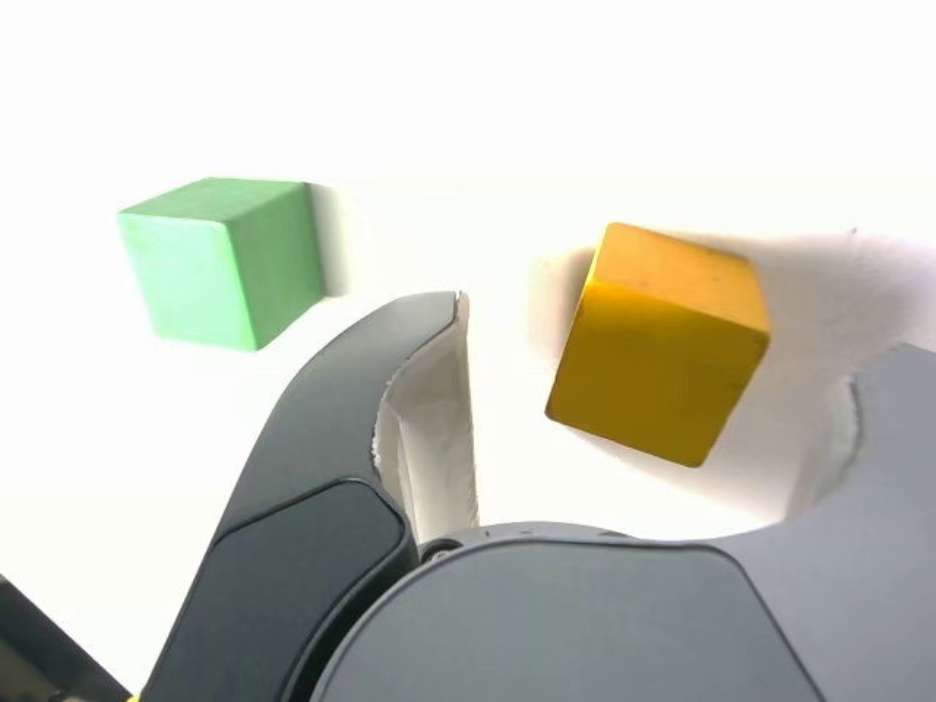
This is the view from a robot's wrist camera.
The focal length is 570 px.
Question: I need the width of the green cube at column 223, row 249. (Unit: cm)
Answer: 5.3

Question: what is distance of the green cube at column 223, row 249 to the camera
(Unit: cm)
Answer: 15.1

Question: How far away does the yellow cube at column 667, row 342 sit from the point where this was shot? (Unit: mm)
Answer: 121

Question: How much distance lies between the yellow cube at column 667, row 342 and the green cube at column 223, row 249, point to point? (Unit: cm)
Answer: 11.4

